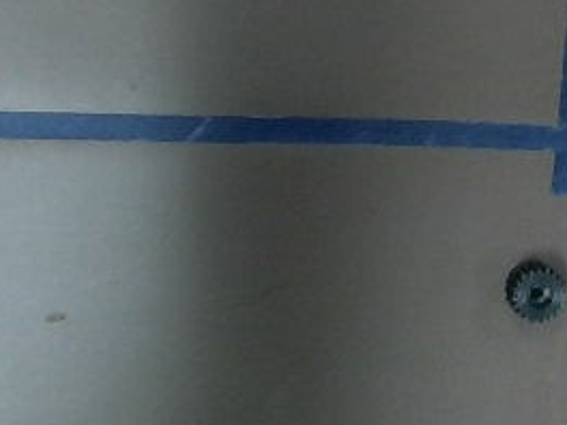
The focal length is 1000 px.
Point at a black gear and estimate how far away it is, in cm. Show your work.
Location: (538, 290)
Edges: (505, 290), (565, 290)
Span in the image = 565 − 505 = 60 px
Real span ≈ 2.3 cm
Distance = focal length × real span / span in the image = 1000 × 2.3 / 60 = 38.3 cm
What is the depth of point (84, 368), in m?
0.389
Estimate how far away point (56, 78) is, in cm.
36.9
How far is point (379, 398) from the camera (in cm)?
39.4
